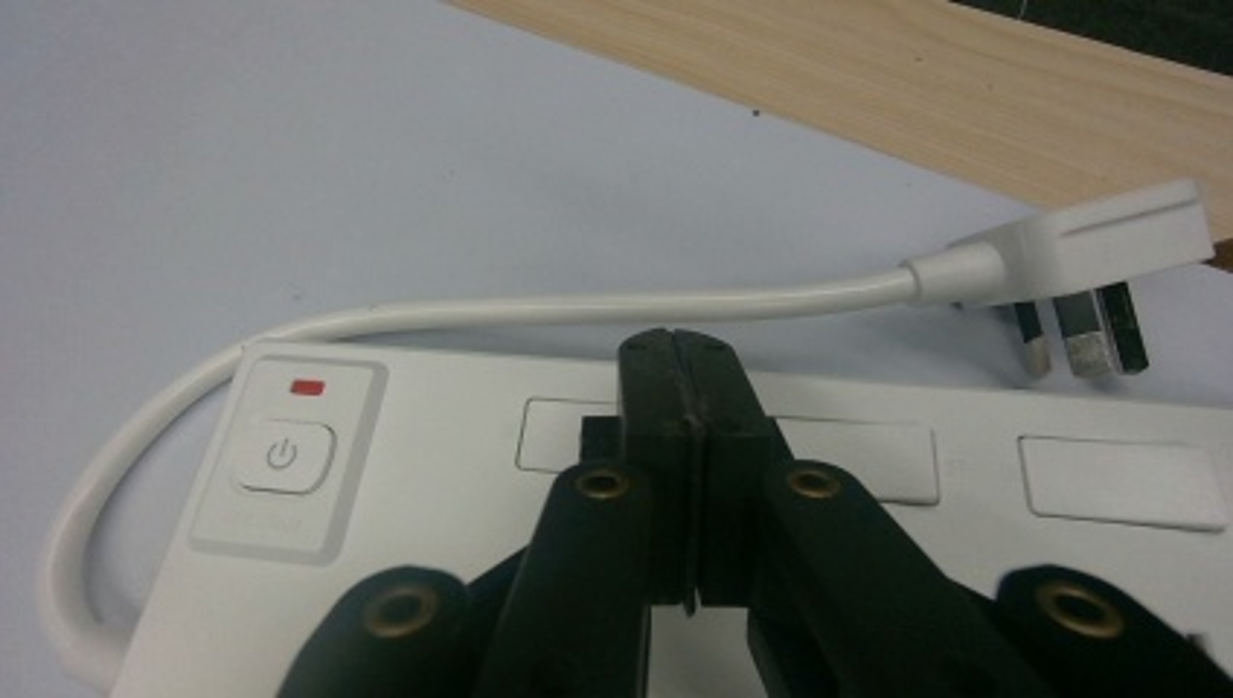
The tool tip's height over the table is three centimetres.
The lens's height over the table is fourteen centimetres.
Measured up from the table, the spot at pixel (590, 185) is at zero centimetres.
